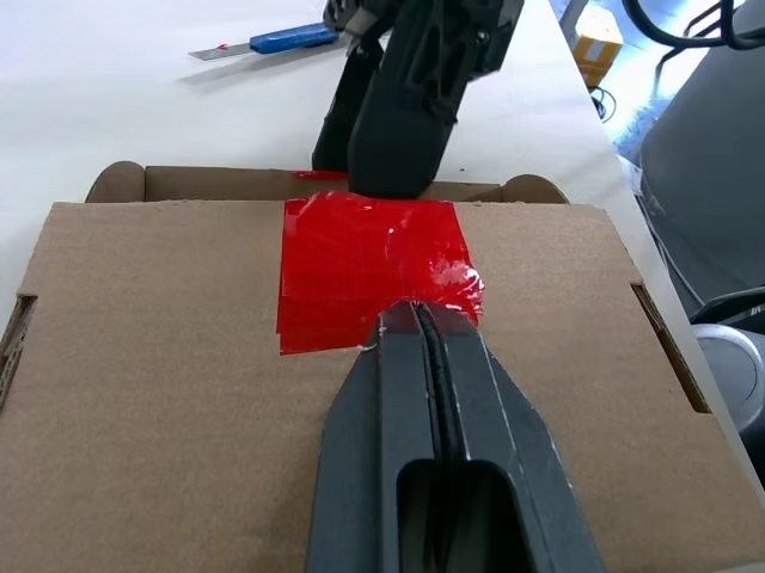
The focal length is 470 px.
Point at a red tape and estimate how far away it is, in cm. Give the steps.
Location: (360, 256)
Edge pixels: (281, 275), (467, 254)
Apparent span = sqrt((467 - 281)^2 + (275 - 254)^2) = 187 px
Real span: about 4.7 cm
Depth = focal length * real span / apparent span = 470 * 4.7 / 187 = 11.8 cm
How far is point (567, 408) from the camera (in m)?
0.10
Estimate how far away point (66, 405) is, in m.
0.09
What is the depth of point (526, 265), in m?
0.12
